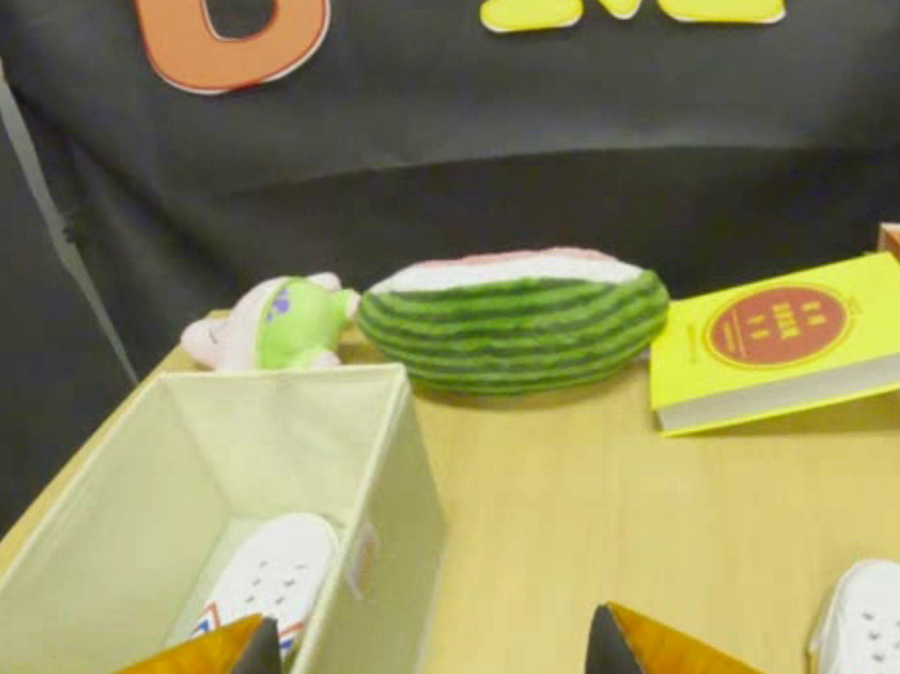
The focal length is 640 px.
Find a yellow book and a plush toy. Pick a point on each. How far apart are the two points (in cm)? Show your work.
Yellow book: pixel (827, 335), depth ≈ 47.9 cm
Plush toy: pixel (523, 321), depth ≈ 53.8 cm
Gap in the image plane ≈ 26.6 cm
Depth gap = 53.8 - 47.9 = 5.9 cm
Distance = √(gap in the image plane² + depth gap²) = √(26.6² + 5.9²) = 27.2 cm
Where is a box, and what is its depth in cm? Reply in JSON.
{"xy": [238, 447], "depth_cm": 46.8}
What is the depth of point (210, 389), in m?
0.43
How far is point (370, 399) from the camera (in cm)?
41.1
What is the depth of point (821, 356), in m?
0.46
